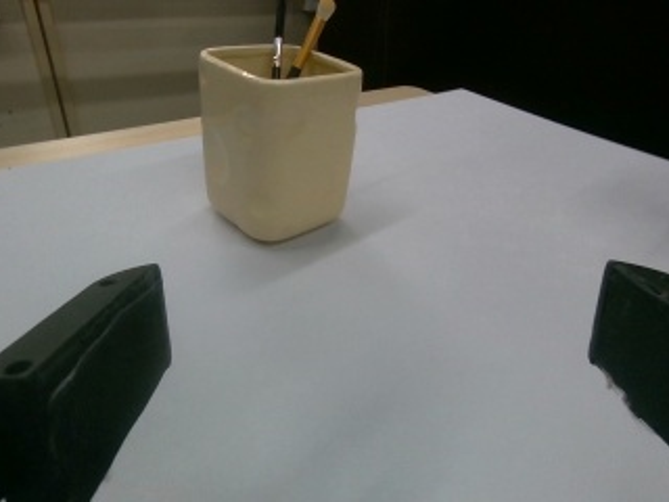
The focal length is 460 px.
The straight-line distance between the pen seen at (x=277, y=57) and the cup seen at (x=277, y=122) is 0.084 metres.
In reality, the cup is 0.096 metres wide.
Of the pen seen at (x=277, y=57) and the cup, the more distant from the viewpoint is the pen.
